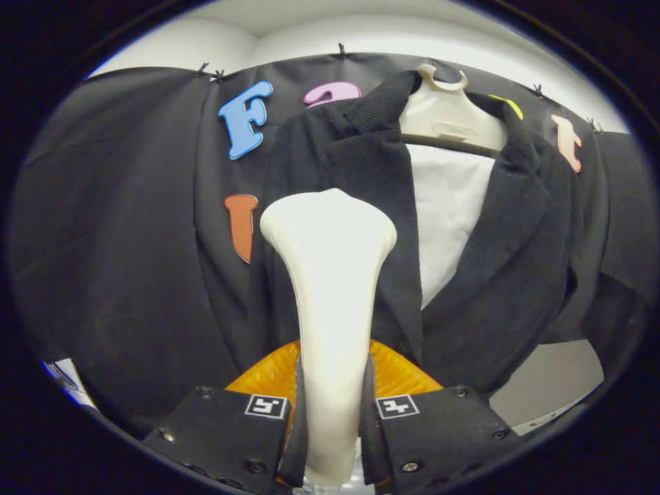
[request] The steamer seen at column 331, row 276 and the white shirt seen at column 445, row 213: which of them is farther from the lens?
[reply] the white shirt
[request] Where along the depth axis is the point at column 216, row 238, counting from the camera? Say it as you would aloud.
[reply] seventy-two centimetres
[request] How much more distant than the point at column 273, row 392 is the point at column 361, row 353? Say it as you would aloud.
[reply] three centimetres
